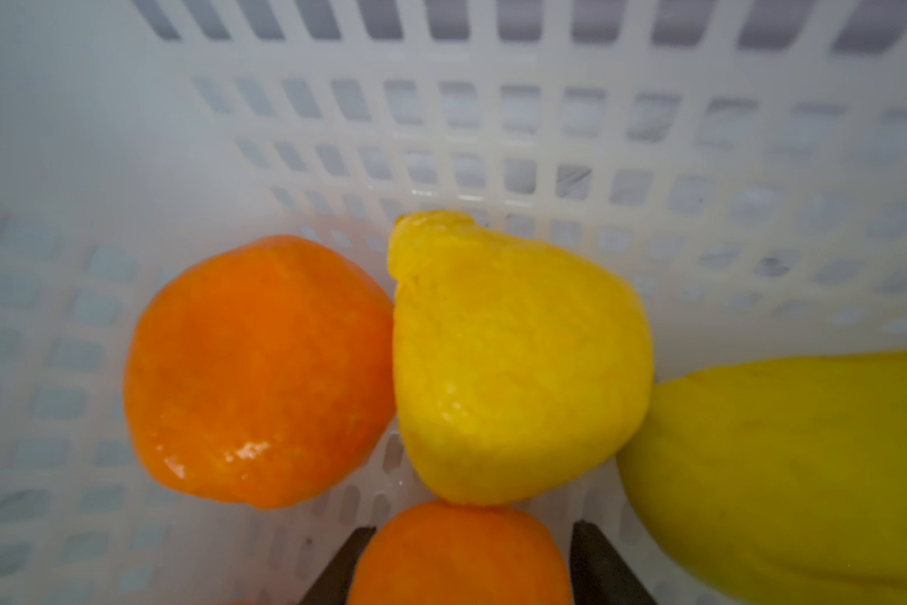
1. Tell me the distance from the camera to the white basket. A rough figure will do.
Around 0.06 meters.
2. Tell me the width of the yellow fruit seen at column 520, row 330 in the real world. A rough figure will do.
0.05 meters wide.
